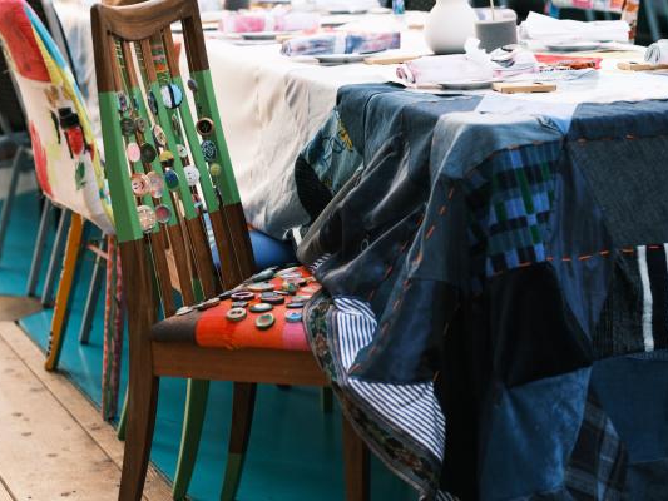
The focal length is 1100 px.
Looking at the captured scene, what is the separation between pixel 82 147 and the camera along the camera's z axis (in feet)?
7.42

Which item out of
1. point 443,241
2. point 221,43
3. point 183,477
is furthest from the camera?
point 221,43

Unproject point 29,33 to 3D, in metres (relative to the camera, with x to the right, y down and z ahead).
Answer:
(-0.59, -0.42, 2.16)

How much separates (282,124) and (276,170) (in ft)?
0.30

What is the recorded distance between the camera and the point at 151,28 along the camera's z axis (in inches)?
69.8

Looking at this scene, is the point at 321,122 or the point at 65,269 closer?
the point at 321,122

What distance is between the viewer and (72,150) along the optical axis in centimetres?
228

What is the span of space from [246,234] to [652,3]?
2.41 metres

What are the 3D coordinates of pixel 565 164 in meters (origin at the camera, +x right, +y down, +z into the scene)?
(0.30, -0.11, 1.44)

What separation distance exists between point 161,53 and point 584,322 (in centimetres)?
85

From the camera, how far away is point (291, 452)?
7.70 ft

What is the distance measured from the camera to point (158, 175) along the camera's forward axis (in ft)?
5.84

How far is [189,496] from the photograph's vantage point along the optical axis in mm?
2168

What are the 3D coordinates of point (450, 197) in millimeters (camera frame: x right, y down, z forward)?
(149, -68, 1407)

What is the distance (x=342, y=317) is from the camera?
1.54 metres

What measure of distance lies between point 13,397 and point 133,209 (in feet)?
3.84

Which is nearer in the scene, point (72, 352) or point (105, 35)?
point (105, 35)

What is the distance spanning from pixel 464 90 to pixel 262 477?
3.03 ft

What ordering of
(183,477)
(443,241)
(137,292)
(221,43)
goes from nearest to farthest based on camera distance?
(443,241) < (137,292) < (183,477) < (221,43)

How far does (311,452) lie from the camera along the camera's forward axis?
2.34 metres

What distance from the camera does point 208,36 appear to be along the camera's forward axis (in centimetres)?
280

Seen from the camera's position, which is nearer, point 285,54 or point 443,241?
point 443,241

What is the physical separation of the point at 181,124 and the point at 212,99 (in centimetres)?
8
